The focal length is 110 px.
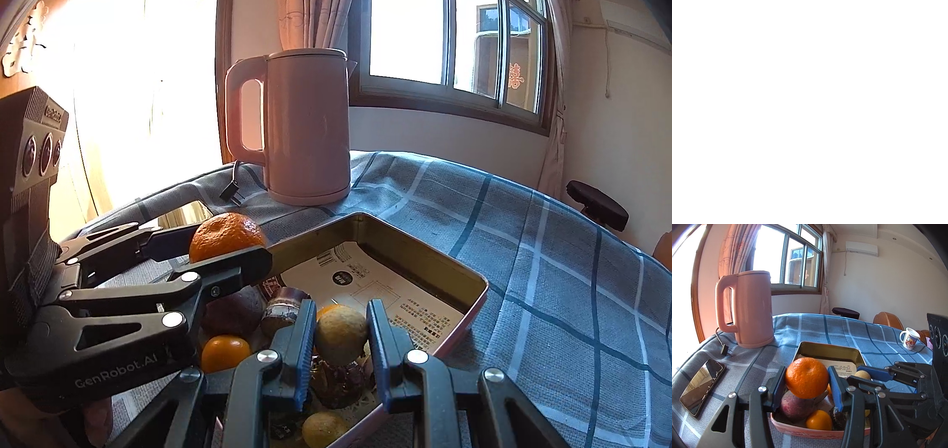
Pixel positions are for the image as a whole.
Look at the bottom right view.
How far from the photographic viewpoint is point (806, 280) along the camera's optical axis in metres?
1.86

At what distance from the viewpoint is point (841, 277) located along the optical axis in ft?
7.01

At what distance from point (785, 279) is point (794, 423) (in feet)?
5.45

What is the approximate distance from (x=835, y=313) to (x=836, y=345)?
196.9 centimetres

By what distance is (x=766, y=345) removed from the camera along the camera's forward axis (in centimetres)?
31.1

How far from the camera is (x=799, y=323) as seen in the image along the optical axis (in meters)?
0.42

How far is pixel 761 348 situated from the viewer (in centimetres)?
29.3

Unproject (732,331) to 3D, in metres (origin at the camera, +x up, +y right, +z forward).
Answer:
(0.031, -0.218, 0.254)

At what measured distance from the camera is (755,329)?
284mm

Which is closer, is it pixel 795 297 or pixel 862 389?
pixel 862 389

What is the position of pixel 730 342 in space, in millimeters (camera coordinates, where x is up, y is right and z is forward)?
(-2, -261, 290)

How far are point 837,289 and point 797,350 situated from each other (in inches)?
101.77

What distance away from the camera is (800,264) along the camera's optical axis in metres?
1.51

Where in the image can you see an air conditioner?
[861, 251]

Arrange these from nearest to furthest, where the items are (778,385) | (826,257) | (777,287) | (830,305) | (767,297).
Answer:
1. (778,385)
2. (767,297)
3. (777,287)
4. (826,257)
5. (830,305)

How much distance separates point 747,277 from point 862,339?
1.512 feet

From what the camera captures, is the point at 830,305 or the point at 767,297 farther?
the point at 830,305

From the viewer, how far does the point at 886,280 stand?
5.200 feet
